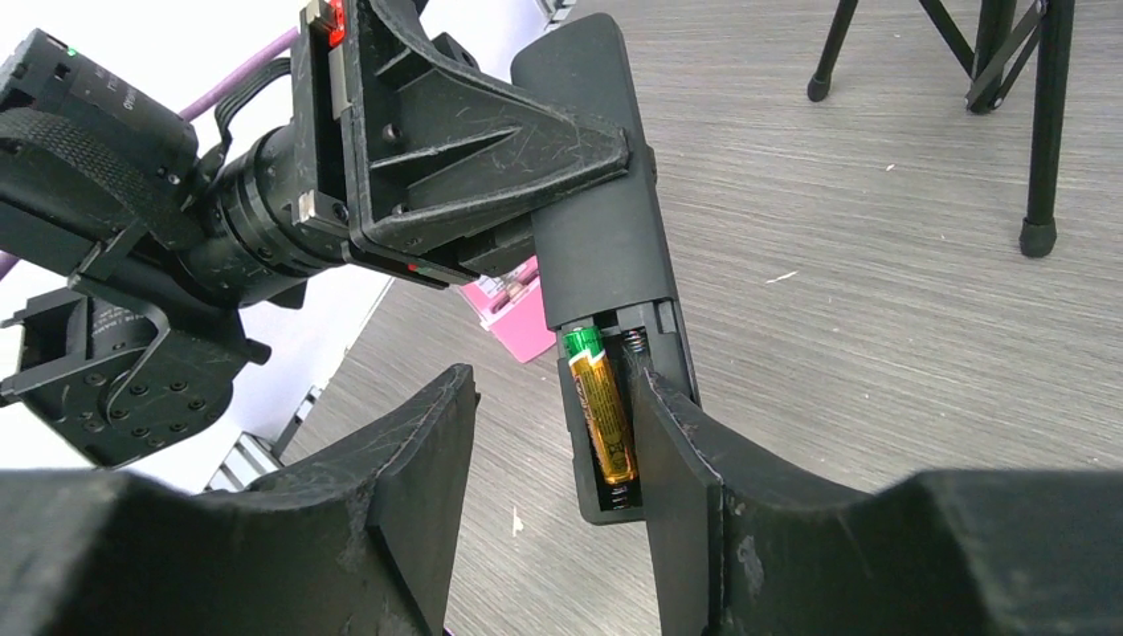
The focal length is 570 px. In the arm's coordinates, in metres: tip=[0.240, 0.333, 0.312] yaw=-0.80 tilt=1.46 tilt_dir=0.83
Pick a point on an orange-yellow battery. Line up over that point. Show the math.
Orange-yellow battery: pixel (597, 391)
Going straight down, the gripper lands at: (573, 400)
Offset right in the image: about 0.008 m
Offset up in the image: about -0.001 m
Image right, in the arm's axes = (cos(yaw), sin(yaw)) = (cos(-0.80), sin(-0.80)) = (0.697, -0.717)
Image up, in the arm's axes = (-sin(yaw), cos(yaw)) = (0.717, 0.697)
Move = offset right * image right + offset up * image up = 0.008 * (0.697, -0.717) + (-0.001) * (0.717, 0.697) = (0.005, -0.006) m
New position = tip + move = (0.240, 0.333) + (0.005, -0.006) = (0.245, 0.327) m
Length of the move = sqrt(0.005^2 + (-0.006)^2) = 0.008 m
Lined up before moving (within 0.02 m)? 0.008 < 0.02, so yes
